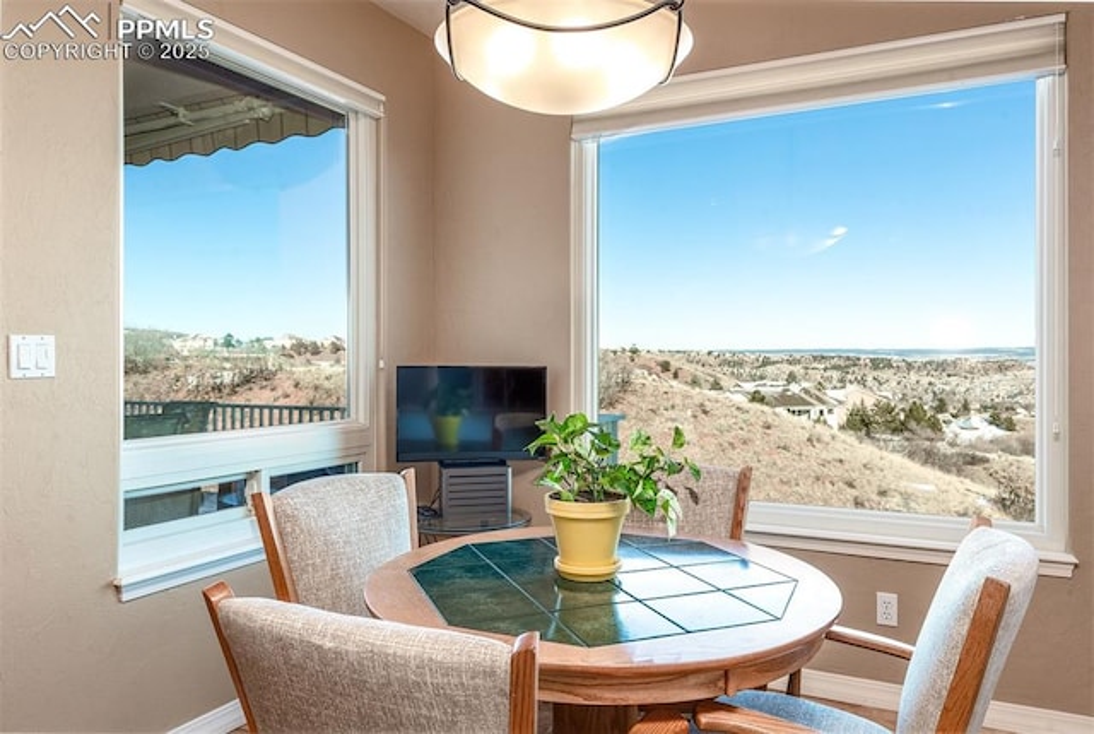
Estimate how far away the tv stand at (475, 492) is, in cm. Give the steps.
Edges: (439, 488), (512, 488)
True size ≈ 29.6 cm
Size in pixels = 512 - 439 = 73 px
Focal length ≈ 740 px
Distance from the camera = focal length × true size / size in pixels = 740 × 29.6 / 73 = 300.1 cm
